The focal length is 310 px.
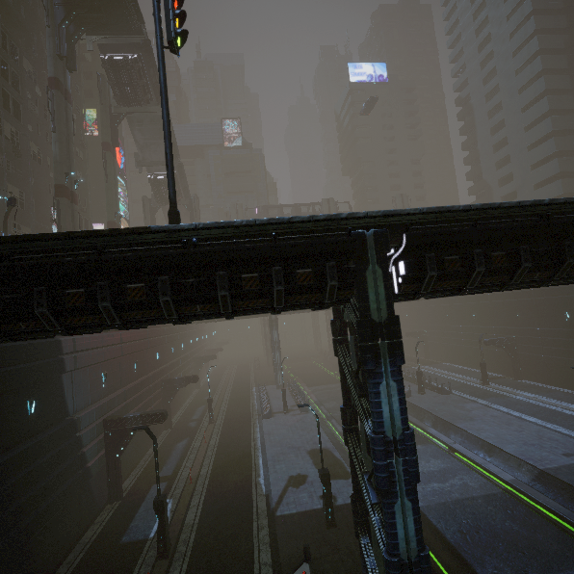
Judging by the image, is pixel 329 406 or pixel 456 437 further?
pixel 329 406

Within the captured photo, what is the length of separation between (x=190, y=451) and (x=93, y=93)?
53586mm

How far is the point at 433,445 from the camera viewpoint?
77.3 ft

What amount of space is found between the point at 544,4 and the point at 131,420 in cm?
7260

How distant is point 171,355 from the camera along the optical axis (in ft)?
119

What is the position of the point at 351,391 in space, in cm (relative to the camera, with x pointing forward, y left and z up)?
(956, -199, -326)

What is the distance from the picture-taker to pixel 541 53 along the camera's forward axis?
46.2 metres

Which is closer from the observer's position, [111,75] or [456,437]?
[456,437]

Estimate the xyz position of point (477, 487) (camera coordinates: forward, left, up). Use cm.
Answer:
(1781, -1105, -1169)

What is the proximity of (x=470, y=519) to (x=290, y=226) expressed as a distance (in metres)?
17.8

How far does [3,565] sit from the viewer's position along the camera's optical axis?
33.6 feet

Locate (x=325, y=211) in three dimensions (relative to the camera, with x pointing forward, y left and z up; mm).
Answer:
(55898, -6794, 13532)

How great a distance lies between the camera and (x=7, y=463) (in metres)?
10.9

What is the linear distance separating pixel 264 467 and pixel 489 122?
6407 cm

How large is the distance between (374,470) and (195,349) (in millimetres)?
47268

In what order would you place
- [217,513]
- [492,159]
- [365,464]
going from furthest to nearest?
1. [492,159]
2. [217,513]
3. [365,464]

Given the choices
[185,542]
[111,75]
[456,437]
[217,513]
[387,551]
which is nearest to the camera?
[387,551]

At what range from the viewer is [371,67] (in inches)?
3018

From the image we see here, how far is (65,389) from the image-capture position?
598 inches

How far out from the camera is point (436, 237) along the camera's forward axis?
7.93 meters

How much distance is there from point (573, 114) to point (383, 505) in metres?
63.0

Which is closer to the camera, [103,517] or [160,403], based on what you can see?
[103,517]

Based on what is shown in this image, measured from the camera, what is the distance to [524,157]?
48.5 meters
